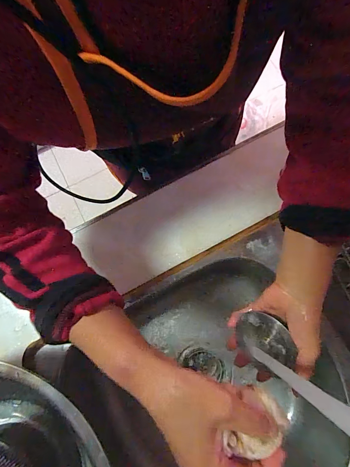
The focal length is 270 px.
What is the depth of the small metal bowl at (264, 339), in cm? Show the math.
Opposite edges: (237, 344), (294, 344)
True span ~ 7.2 cm
Span in the image = 294 - 237 = 57 px
Distance = focal length * true span / span in the image = 270 * 7.2 / 57 = 34.1 cm
